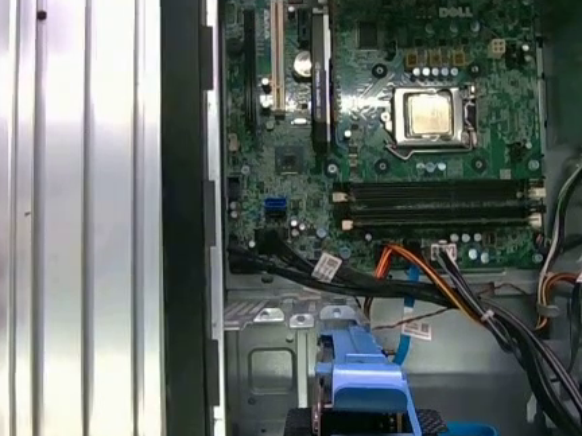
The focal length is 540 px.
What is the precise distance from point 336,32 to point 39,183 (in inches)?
10.53

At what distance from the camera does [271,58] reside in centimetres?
42.2

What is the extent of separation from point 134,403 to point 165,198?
0.769ft

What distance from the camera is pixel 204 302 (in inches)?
10.08

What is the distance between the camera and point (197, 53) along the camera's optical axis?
0.262 meters

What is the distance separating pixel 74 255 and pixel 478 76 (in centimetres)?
35.2

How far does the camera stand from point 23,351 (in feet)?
1.417

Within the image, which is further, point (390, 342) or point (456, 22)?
point (456, 22)

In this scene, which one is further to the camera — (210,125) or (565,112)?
(565,112)

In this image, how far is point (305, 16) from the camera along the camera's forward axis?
424 mm

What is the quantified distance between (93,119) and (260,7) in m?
0.163

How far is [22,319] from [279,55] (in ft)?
0.958

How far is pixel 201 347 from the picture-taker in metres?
0.254

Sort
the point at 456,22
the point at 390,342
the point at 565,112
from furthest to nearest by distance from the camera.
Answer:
the point at 456,22 → the point at 565,112 → the point at 390,342

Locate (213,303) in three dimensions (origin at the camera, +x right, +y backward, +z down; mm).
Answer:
(-37, -262, 42)

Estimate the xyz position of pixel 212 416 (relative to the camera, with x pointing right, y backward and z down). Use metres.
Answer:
(-0.038, -0.256, 0.095)

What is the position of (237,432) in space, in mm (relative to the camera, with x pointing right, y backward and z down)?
(-42, -420, 170)

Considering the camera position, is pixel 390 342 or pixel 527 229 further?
pixel 527 229

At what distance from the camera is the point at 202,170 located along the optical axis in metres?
0.260

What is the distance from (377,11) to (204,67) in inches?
8.42

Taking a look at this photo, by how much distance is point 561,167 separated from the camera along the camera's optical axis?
1.367 ft

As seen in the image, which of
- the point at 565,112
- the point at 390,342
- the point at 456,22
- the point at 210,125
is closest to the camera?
the point at 210,125

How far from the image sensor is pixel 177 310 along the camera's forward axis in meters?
0.255
